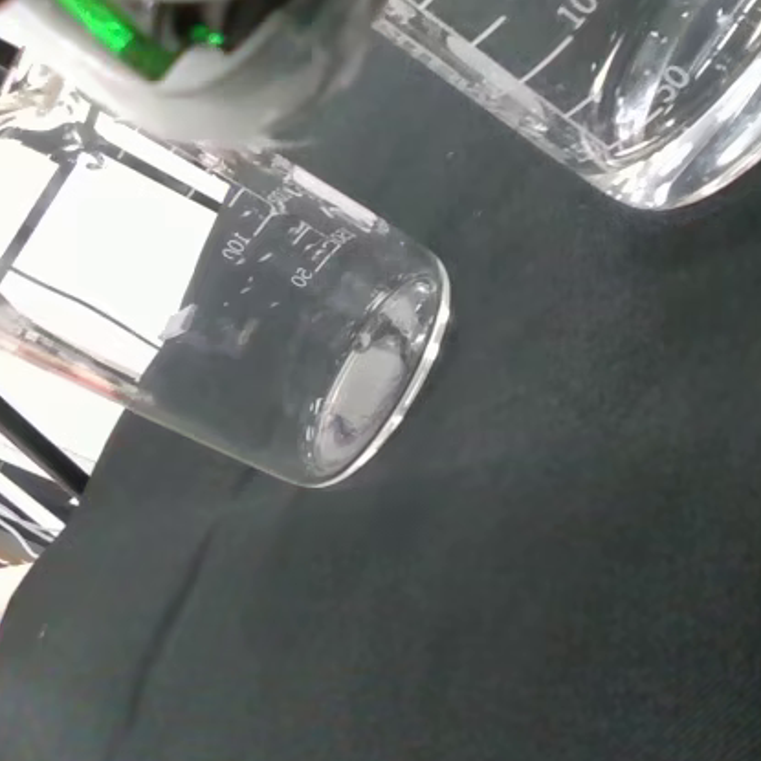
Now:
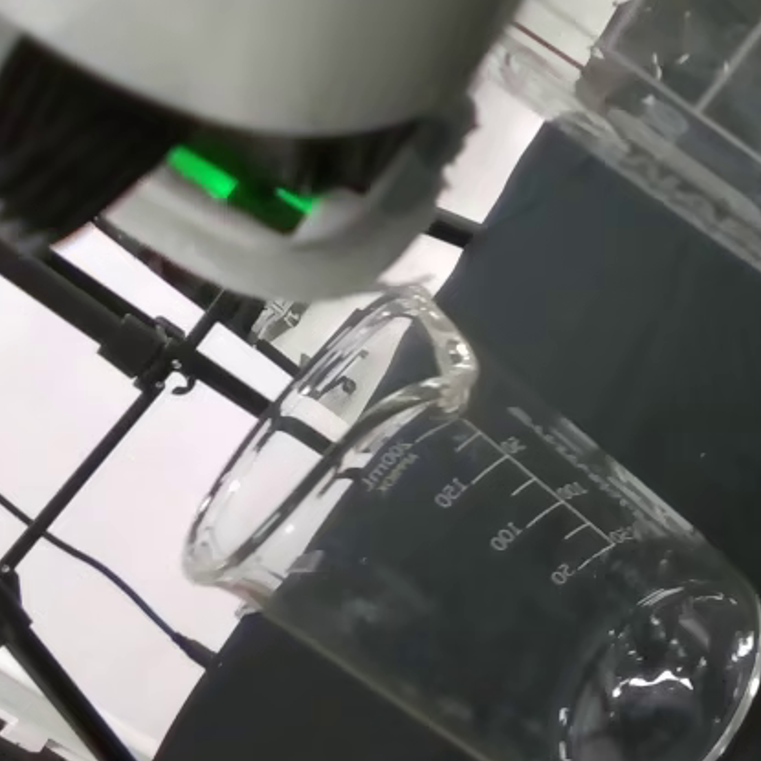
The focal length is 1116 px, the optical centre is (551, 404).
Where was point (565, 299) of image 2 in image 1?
hidden
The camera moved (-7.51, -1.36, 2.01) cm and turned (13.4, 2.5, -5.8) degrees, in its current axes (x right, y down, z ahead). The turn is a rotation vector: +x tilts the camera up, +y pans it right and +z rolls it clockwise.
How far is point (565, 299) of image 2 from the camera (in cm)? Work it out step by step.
Match in image 1: hidden, so can't triangulate
Estimated depth ≈ 44.8 cm
